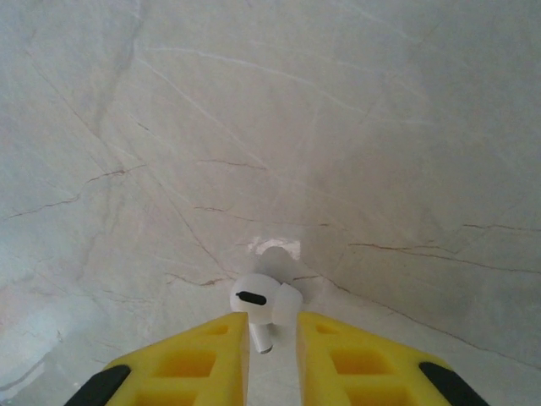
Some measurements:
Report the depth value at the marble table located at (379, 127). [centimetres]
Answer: 7.7 cm
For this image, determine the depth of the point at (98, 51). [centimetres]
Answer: 10.9 cm
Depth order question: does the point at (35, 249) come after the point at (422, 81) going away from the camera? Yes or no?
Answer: yes
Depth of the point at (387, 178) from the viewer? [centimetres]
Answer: 8.1 cm
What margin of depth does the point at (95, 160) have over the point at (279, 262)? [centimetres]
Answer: 2.4 cm
